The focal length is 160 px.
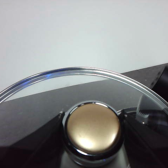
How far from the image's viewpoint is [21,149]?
66mm

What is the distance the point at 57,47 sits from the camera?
0.74 metres

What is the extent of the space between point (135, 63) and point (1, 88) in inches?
27.77

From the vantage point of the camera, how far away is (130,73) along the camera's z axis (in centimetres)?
89.5

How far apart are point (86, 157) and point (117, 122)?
29 millimetres

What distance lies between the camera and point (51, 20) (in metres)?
0.68

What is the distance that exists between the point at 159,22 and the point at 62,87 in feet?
1.97

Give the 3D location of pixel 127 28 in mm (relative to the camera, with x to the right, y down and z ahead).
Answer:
(211, -267, 757)

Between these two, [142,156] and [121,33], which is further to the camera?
[121,33]

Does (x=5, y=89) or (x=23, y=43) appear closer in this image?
(x=5, y=89)

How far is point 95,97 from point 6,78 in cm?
43.4

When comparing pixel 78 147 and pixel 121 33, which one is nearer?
pixel 78 147

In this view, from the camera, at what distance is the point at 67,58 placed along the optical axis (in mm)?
777

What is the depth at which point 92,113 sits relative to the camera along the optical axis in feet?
0.36

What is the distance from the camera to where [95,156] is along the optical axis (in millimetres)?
91

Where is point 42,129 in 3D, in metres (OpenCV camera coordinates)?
(-0.025, 0.028, 0.099)

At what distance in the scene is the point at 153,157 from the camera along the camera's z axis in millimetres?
70
